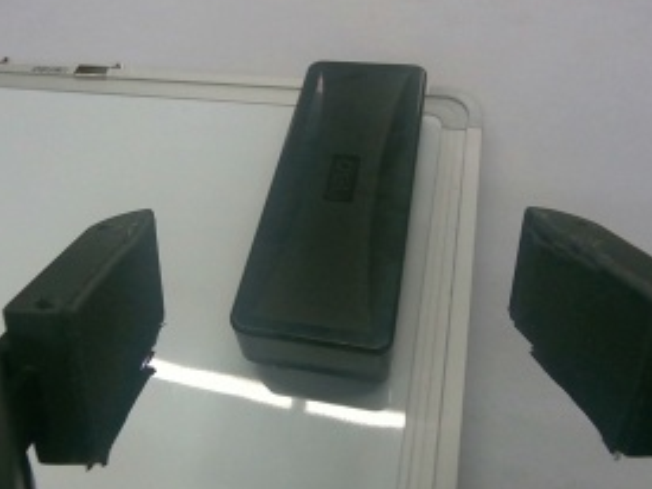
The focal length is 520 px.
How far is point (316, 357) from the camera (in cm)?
15.5
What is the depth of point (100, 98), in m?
0.268
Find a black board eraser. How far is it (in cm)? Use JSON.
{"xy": [316, 300], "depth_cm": 15.7}
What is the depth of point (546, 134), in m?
0.230
